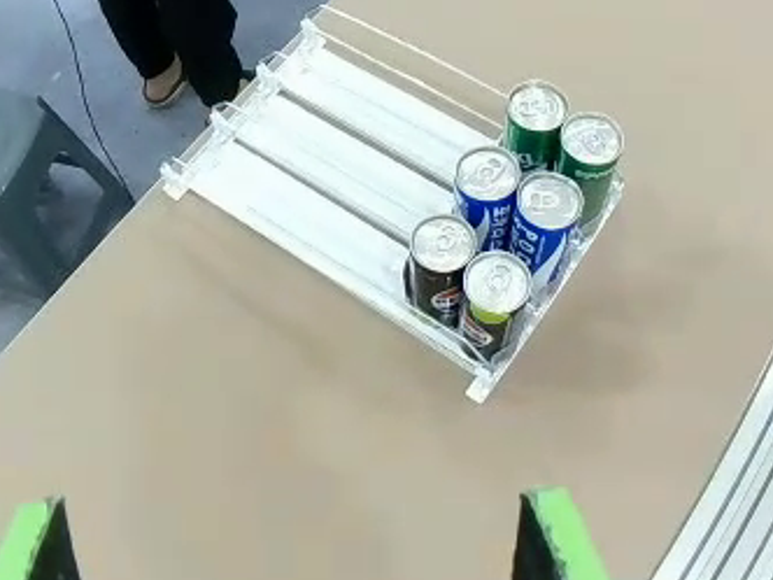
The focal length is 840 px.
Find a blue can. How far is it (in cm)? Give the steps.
Pixel: (487, 178)
Edges: (457, 199), (515, 199)
Span in the image = 515 - 457 = 58 px
Real span ~ 4.5 cm
Depth = focal length * real span / span in the image = 840 * 4.5 / 58 = 65.2 cm
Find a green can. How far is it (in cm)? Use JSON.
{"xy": [590, 136], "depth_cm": 64.1}
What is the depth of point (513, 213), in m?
0.653
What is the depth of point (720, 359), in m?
0.683
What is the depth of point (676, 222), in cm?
74.9
